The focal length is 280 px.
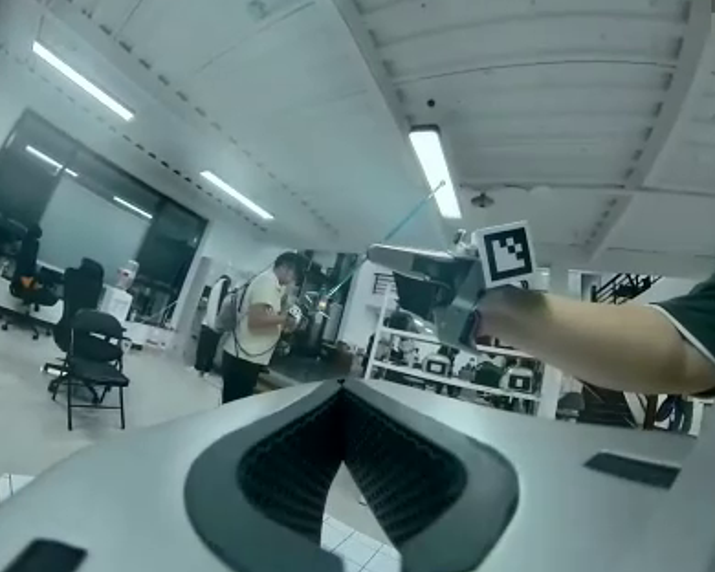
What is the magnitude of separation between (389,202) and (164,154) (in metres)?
3.408

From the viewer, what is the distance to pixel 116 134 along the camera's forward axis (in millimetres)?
2888

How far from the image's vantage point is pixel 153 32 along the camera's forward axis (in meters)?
1.284

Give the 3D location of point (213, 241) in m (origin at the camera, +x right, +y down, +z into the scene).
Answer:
(-2.696, -0.802, 4.736)

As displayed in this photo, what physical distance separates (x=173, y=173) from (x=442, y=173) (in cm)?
436.5

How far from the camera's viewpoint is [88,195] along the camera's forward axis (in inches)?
115.05

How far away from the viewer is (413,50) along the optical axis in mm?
1354

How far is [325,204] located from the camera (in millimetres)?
3792

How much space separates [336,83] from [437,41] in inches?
31.76

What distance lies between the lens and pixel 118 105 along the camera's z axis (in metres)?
1.716

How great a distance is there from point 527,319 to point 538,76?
1898mm

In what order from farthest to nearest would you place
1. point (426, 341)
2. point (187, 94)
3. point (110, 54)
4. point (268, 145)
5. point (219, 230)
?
point (219, 230) > point (426, 341) > point (268, 145) > point (187, 94) > point (110, 54)

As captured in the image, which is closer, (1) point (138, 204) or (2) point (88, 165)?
(2) point (88, 165)

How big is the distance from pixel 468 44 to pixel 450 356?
3.195 metres

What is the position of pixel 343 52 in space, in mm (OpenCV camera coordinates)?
(-67, -1544, 1455)

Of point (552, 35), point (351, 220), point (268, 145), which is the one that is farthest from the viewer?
point (351, 220)

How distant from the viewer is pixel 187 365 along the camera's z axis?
13.140 ft

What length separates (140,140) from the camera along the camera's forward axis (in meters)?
2.951

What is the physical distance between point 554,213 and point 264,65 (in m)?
3.158

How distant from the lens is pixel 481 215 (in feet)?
10.094

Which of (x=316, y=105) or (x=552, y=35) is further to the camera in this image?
(x=316, y=105)

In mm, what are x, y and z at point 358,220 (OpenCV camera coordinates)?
(21, -975, 4066)

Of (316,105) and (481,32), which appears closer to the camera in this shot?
(481,32)
